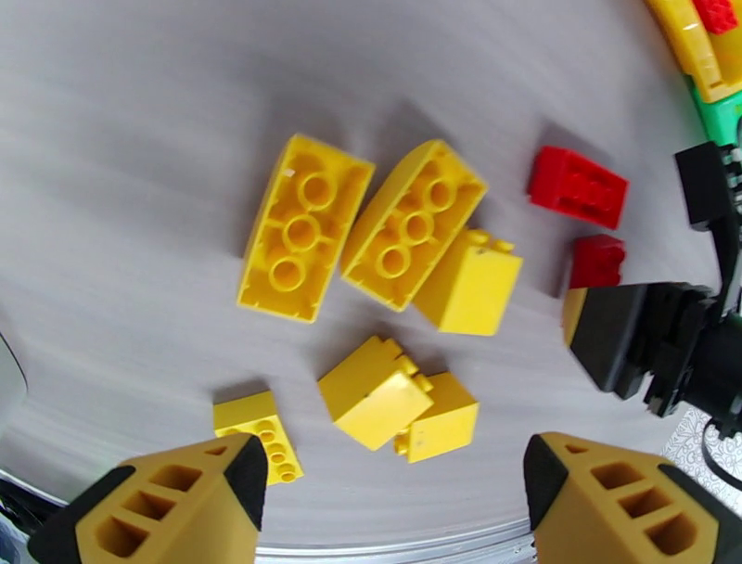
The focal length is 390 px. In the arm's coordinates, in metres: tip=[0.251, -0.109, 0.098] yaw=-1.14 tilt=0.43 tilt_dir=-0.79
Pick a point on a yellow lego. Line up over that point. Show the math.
Yellow lego: at (431, 192)
Where the gripper would land: (304, 319)
Gap right in the picture ≈ 0.051 m
Gap up in the picture ≈ 0.056 m
Picture right, in the arm's axes = (cos(yaw), sin(yaw)) = (cos(-1.14), sin(-1.14)) = (0.418, -0.909)
Picture up, in the arm's axes = (-sin(yaw), cos(yaw)) = (0.909, 0.418)
Move = gap right · picture right + gap up · picture up = 0.051 · (0.418, -0.909) + 0.056 · (0.909, 0.418) = (0.072, -0.023) m
Target = tip + move = (0.251, -0.109) + (0.072, -0.023) = (0.323, -0.132) m
Distance to move = √(0.072² + (-0.023)²) = 0.076 m
Lined up before moving (within 0.02 m)? 0.076 ≥ 0.02, so no
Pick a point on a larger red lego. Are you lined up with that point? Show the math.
Larger red lego: at (570, 185)
Where the gripper would land: (304, 319)
Gap right in the picture ≈ 0.129 m
Gap up in the picture ≈ 0.061 m
Picture right, in the arm's axes = (cos(yaw), sin(yaw)) = (cos(-1.14), sin(-1.14)) = (0.418, -0.909)
Picture up, in the arm's axes = (-sin(yaw), cos(yaw)) = (0.909, 0.418)
Move = gap right · picture right + gap up · picture up = 0.129 · (0.418, -0.909) + 0.061 · (0.909, 0.418) = (0.109, -0.092) m
Target = tip + move = (0.251, -0.109) + (0.109, -0.092) = (0.360, -0.201) m
Distance to move = √(0.109² + (-0.092)²) = 0.143 m
Lined up (within 0.02 m)? 0.143 ≥ 0.02, so no
